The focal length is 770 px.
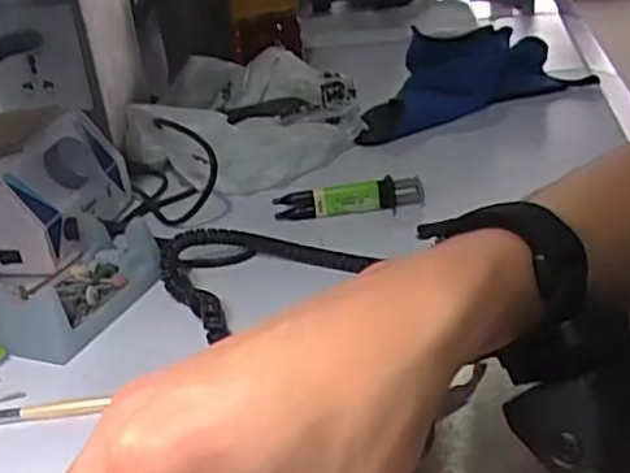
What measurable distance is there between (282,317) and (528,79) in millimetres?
580

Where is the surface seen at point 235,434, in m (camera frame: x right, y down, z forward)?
(-0.021, 0.052, 0.200)

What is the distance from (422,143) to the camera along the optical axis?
2.160 ft

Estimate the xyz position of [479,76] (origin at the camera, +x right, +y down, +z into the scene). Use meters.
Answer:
(0.153, -0.149, 0.720)

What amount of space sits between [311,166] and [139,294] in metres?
0.216

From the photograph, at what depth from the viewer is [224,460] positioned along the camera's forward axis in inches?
7.79

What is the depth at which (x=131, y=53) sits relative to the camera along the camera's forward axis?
71.8 cm

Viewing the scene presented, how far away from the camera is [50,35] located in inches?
24.05

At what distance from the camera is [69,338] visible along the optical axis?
1.341 feet

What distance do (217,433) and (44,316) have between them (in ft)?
0.790

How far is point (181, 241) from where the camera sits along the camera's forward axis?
48.2 cm

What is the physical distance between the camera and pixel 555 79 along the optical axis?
776 millimetres

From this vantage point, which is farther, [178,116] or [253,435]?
[178,116]

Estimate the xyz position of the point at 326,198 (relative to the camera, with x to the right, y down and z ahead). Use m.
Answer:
(0.008, -0.027, 0.533)

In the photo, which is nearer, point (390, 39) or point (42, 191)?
point (42, 191)

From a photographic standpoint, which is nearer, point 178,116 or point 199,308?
point 199,308

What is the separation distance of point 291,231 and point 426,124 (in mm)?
201

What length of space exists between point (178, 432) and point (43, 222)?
335 mm

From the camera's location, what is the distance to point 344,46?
1062mm

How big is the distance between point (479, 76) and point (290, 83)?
7.68 inches

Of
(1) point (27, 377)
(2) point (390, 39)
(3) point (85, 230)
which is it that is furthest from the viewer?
(2) point (390, 39)

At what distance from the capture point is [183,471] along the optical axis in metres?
0.196

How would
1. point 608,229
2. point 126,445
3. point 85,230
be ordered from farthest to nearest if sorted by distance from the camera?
point 85,230 → point 608,229 → point 126,445
